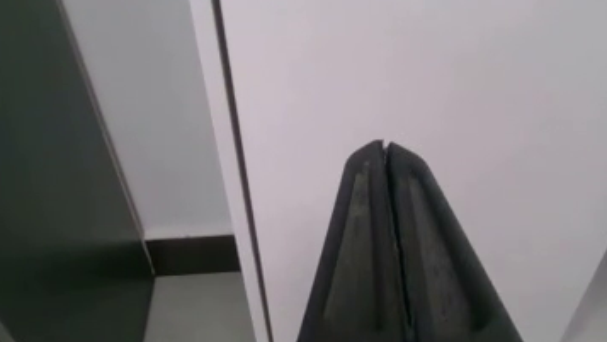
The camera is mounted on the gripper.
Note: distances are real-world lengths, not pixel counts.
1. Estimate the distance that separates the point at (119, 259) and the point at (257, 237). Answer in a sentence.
The straight-line distance between the point at (119, 259) and the point at (257, 237) is 45 centimeters.
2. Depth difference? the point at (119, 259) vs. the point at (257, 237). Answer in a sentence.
How much farther the point at (119, 259) is than the point at (257, 237) from the camera: 38 centimeters.
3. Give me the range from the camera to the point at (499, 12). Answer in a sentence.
In camera coordinates, the point at (499, 12) has a depth of 28 centimeters.
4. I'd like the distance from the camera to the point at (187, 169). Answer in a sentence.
The point at (187, 169) lies at roughly 81 centimeters from the camera.
